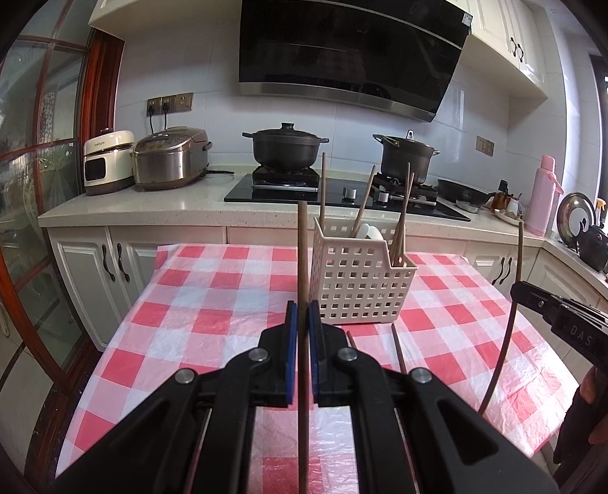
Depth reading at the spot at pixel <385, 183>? 81.8 cm
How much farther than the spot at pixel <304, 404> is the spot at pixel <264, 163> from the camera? 64.1 cm
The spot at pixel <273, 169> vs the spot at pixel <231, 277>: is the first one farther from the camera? yes
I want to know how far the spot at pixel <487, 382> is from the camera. 23.2 cm
